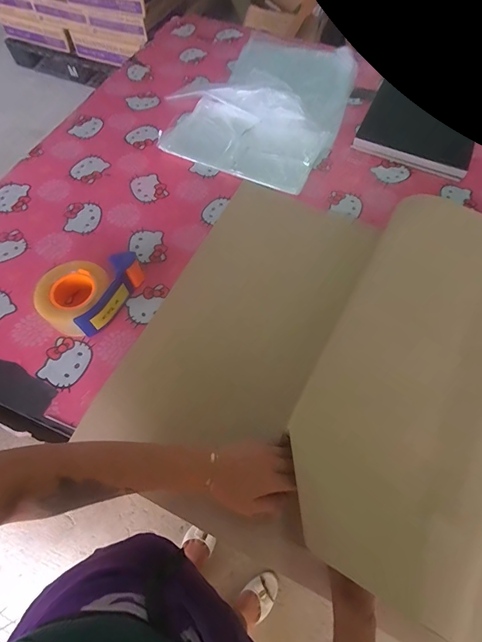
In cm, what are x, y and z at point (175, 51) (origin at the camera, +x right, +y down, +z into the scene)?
(-19.8, -81.9, 103.4)

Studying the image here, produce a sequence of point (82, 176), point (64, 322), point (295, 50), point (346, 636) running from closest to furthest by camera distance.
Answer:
point (346, 636) < point (64, 322) < point (82, 176) < point (295, 50)

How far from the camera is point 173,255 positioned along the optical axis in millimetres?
666

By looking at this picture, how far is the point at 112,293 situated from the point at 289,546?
44.8cm

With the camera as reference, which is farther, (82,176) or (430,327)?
(82,176)

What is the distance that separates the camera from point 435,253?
0.63 meters

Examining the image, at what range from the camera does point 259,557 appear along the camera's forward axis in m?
1.17

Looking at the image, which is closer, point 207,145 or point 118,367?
point 118,367

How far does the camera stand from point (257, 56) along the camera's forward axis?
99.8 centimetres

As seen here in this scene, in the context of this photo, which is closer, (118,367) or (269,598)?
(118,367)

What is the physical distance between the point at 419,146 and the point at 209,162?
0.50 metres

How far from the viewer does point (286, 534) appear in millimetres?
432

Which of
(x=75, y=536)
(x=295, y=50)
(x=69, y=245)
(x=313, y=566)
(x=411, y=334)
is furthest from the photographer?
(x=75, y=536)

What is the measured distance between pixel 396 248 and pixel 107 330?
551 millimetres

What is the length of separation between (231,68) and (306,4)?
5.414ft

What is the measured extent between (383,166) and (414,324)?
420 mm

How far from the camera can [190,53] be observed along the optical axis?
3.418 ft

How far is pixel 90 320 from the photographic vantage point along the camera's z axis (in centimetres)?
54.2

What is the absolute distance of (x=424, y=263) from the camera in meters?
0.64

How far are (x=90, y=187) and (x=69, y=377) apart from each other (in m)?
0.44

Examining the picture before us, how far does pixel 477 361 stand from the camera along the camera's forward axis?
0.52 meters

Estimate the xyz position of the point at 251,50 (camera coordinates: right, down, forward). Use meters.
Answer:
(0.031, -0.819, 1.029)

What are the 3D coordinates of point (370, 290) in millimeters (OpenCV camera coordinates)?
(251, -60, 659)
